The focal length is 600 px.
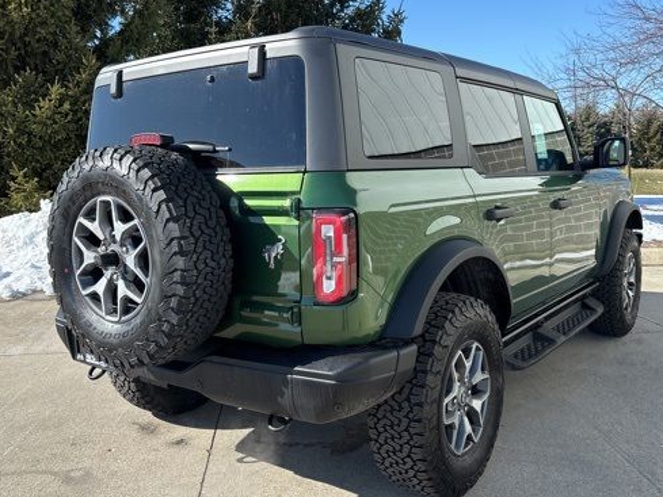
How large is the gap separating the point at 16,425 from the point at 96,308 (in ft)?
4.91

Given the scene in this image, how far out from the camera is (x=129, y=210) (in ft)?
7.75

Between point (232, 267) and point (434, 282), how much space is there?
33.6 inches

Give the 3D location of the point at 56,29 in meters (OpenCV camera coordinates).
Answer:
(-4.26, -3.40, 9.06)

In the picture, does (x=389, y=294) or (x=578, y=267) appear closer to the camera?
(x=389, y=294)

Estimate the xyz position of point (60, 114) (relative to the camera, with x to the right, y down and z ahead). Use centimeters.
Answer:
(-413, -204, 894)

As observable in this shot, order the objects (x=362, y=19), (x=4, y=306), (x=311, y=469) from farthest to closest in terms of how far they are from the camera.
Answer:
1. (x=362, y=19)
2. (x=4, y=306)
3. (x=311, y=469)

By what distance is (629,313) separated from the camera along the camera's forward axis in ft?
17.1

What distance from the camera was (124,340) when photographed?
7.74ft

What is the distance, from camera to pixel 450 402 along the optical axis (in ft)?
8.99

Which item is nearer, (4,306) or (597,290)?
(597,290)

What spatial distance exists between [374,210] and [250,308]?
0.64 metres

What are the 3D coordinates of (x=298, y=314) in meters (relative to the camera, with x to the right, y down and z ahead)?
(-0.13, 0.26, 2.35)

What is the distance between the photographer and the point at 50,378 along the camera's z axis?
14.0ft

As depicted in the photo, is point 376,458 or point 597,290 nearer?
point 376,458

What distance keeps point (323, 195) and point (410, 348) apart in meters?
0.72

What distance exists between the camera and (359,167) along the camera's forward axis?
2.40 meters

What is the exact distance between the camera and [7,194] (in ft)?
31.0

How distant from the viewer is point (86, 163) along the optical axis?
8.06 feet

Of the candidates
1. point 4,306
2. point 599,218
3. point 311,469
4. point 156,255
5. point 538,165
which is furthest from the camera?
point 4,306

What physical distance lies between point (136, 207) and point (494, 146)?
209cm

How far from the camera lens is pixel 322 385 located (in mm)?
2229

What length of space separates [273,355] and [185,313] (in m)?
0.41
